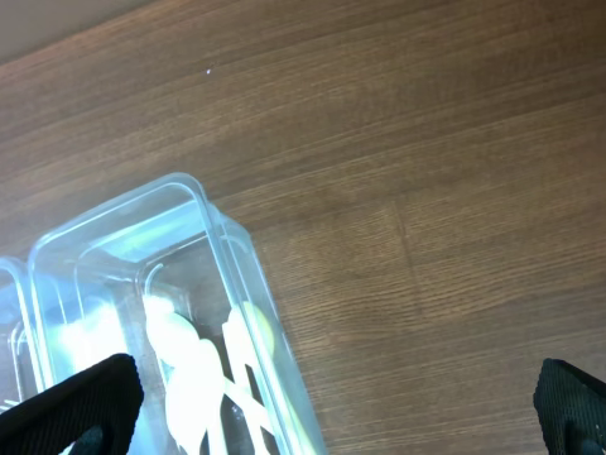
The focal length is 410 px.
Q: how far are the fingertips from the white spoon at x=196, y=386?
27.4 centimeters

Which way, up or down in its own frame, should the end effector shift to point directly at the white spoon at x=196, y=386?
down

